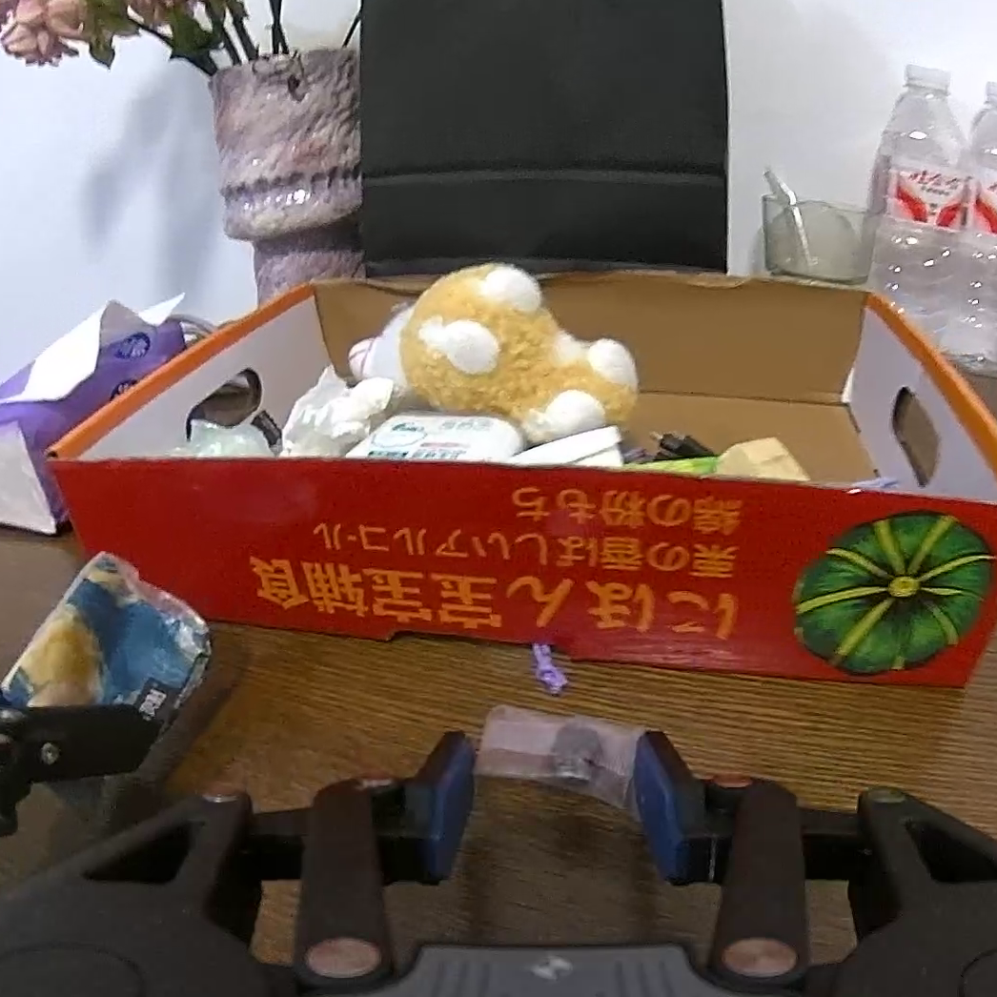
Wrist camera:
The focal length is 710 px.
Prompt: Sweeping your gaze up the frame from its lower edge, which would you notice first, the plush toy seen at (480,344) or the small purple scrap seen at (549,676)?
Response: the small purple scrap

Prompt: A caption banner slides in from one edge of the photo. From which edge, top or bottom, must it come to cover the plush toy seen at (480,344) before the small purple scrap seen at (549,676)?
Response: top

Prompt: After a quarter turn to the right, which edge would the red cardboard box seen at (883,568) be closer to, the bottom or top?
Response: bottom

